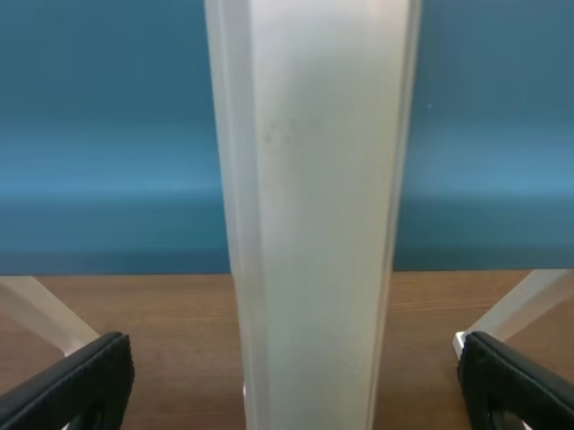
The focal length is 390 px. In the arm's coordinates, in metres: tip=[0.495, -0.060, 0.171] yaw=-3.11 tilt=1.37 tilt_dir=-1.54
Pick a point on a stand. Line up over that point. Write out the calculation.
Stand: pixel (57, 120)
Where the gripper would land: (296, 337)
Gap right in the picture ≈ -0.047 m
Gap up in the picture ≈ 0.011 m
Picture right, in the arm's axes = (cos(yaw), sin(yaw)) = (cos(-3.11), sin(-3.11)) = (-1.000, -0.032)
Picture up, in the arm's axes = (-sin(yaw), cos(yaw)) = (0.032, -1.000)
Move = gap right × picture right + gap up × picture up = -0.047 × (-1.000, -0.032) + 0.011 × (0.032, -1.000) = (0.047, -0.009) m
Goal = tip + move = (0.495, -0.060) + (0.047, -0.009) = (0.542, -0.069) m
Length of the move = √(0.047² + (-0.009)²) = 0.048 m
Lined up to begin with (within 0.02 m)? 0.048 ≥ 0.02, so no
